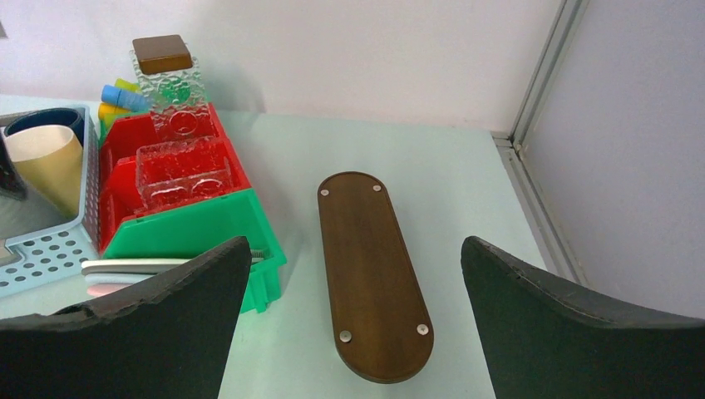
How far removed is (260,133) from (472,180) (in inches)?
15.30

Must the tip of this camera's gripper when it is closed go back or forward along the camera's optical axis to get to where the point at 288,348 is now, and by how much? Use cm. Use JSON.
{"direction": "forward", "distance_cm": 21.9}

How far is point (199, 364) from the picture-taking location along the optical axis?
0.333ft

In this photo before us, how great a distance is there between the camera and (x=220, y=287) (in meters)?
0.117

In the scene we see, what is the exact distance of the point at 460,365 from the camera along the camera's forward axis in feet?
1.192

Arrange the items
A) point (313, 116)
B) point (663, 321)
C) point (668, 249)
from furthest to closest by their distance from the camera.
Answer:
point (313, 116) → point (668, 249) → point (663, 321)

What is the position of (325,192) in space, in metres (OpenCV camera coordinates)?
(-0.043, -0.013, 0.512)

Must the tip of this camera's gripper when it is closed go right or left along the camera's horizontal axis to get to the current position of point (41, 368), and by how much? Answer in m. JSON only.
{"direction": "left", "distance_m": 0.048}

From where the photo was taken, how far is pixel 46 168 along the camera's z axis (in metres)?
0.418

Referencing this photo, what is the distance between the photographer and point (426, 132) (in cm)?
69.3

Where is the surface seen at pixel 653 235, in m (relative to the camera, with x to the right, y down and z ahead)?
(0.330, 0.038, 0.390)

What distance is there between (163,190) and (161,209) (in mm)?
24

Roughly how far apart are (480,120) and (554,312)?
708 millimetres

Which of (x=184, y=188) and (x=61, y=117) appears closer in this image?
(x=184, y=188)

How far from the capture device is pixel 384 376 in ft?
1.100

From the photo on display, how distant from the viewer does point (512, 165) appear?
0.675m

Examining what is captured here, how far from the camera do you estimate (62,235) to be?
371 millimetres

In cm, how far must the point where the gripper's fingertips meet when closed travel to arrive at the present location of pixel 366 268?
27.7

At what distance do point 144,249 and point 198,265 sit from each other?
34.7 cm

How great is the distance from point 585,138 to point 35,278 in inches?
28.74

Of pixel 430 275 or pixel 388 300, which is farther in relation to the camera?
pixel 430 275

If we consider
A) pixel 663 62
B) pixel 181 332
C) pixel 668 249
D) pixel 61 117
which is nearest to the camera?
pixel 181 332

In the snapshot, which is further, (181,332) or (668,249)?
(668,249)

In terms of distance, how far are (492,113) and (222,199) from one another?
55.6 centimetres

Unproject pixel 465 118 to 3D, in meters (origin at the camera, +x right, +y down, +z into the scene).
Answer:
(0.224, -0.169, 0.728)

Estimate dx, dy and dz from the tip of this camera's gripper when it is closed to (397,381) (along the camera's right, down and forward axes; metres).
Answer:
(0.041, 0.154, 0.188)

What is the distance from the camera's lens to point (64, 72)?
0.706 m
